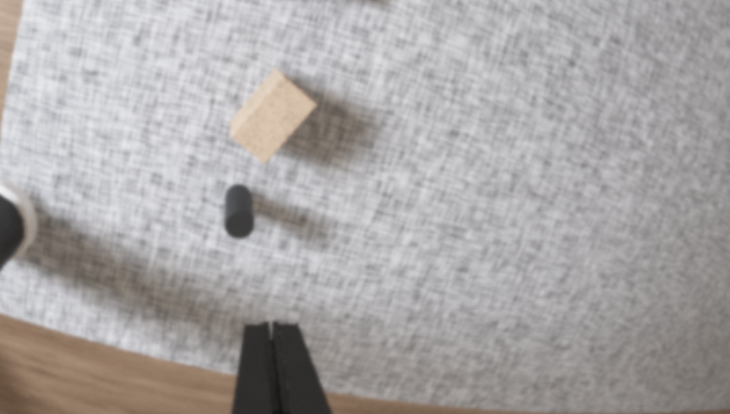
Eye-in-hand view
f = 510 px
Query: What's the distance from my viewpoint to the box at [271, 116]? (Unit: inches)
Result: 16 in
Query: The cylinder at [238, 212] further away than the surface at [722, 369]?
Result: no
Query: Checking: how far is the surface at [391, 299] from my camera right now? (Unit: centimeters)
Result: 58 cm
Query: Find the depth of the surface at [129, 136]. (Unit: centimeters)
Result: 45 cm
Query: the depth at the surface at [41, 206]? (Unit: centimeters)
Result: 45 cm
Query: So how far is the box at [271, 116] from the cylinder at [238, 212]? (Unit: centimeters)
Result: 9 cm
